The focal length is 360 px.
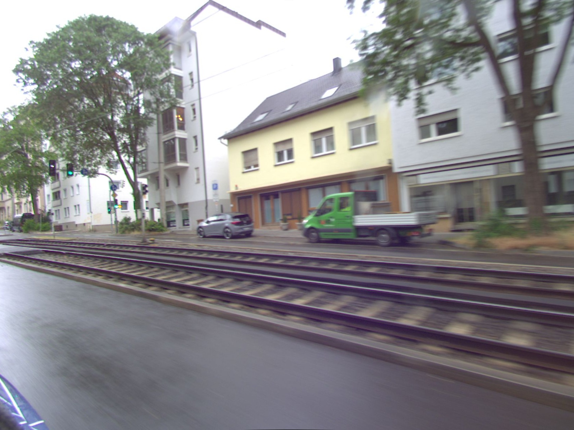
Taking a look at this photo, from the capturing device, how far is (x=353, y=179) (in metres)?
20.7

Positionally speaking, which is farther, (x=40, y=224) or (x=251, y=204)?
(x=40, y=224)

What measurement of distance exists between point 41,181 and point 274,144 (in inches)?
1756

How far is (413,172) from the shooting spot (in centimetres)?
1809

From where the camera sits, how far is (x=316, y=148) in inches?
917

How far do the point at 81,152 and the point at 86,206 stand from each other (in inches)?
832

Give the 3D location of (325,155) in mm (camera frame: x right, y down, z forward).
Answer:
(2395, -3568, 21988)

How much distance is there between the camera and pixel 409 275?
8273 mm

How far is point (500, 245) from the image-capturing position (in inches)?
460

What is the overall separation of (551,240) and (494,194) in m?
5.51

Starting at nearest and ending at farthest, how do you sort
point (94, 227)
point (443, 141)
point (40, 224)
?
1. point (443, 141)
2. point (94, 227)
3. point (40, 224)

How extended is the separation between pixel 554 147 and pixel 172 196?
2847 centimetres

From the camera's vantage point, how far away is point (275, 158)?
25.1 m

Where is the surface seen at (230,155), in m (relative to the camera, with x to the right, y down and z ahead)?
(-4.38, -4.50, 28.00)

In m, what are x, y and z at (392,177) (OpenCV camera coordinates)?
(5.65, -1.92, 19.01)

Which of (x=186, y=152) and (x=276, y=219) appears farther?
(x=186, y=152)

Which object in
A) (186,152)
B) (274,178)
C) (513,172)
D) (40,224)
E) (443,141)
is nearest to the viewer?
(513,172)

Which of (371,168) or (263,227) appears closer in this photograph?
(371,168)

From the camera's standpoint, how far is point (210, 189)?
1197 inches

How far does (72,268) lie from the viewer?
10.9 m

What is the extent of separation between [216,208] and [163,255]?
41.4 feet

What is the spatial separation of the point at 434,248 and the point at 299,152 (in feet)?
40.0

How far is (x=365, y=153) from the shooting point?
20141mm
